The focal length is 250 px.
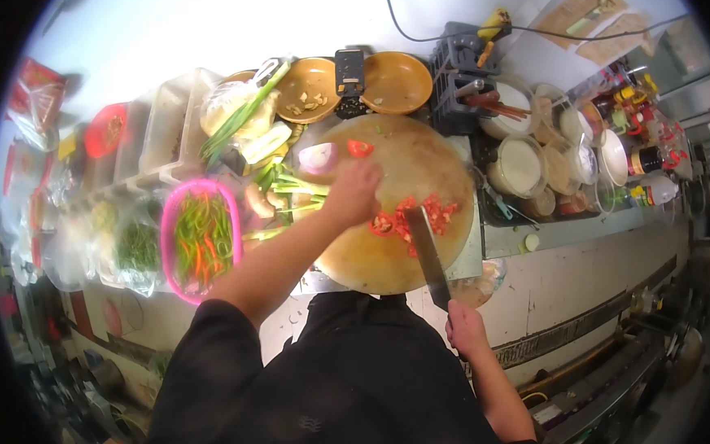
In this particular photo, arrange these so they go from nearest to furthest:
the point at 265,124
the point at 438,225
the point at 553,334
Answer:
the point at 265,124
the point at 438,225
the point at 553,334

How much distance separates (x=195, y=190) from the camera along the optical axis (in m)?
0.55

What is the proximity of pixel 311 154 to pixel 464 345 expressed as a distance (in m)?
0.48

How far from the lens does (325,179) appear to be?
0.54 m

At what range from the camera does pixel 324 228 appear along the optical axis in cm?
41.9

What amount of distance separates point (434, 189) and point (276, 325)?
120.6 cm

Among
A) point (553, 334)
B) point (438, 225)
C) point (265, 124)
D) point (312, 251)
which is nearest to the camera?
point (312, 251)

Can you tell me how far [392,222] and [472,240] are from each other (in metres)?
0.22

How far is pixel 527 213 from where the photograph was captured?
0.56 meters

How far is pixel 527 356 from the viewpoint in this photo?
52.07 inches

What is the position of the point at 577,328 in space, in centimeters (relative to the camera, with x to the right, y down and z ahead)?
(176.6, 85.8, 126.2)

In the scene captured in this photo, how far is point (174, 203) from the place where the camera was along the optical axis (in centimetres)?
54.8

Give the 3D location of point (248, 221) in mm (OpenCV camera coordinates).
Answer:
(-273, -1, 599)

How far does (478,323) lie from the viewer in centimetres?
38.5

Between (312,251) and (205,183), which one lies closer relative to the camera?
(312,251)

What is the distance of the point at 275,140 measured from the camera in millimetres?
558

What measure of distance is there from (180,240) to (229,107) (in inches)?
14.24

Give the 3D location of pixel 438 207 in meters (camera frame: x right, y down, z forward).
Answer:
(0.194, -0.034, 0.560)

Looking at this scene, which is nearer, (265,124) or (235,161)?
(265,124)

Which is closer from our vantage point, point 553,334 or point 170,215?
point 170,215

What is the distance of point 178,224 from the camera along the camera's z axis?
0.55m

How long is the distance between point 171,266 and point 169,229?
0.324 feet

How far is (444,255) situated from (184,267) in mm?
666
